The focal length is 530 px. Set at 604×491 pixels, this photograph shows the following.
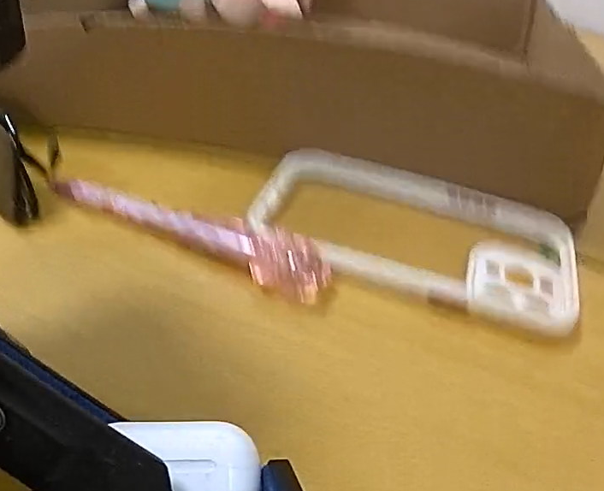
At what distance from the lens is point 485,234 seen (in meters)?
0.248

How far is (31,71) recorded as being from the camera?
0.901 ft

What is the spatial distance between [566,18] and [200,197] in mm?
894

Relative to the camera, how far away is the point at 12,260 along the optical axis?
0.695 feet

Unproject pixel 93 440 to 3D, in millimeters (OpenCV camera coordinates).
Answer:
(-36, 34, 82)

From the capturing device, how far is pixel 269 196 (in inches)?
9.72

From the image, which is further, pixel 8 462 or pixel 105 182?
pixel 105 182

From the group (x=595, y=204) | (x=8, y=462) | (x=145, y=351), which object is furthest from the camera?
(x=595, y=204)

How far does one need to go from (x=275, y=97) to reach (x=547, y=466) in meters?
0.198

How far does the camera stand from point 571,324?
19.5cm

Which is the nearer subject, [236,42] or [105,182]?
[236,42]

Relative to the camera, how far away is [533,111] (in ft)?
0.709

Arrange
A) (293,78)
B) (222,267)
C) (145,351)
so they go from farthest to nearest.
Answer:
(293,78)
(222,267)
(145,351)

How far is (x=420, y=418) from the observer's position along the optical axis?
0.538 feet

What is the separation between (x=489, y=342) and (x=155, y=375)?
12.6 centimetres

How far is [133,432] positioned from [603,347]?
0.193 m

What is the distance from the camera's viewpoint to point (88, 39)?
25.1 centimetres

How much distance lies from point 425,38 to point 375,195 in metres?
0.320

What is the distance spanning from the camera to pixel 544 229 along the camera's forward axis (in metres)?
0.242

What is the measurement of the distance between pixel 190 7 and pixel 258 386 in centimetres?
43.2

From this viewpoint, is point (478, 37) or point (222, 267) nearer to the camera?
point (222, 267)

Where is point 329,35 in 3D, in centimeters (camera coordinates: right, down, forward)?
(1.6, -9.3, 22.1)

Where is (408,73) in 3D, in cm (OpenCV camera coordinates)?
(5.0, -7.6, 22.4)
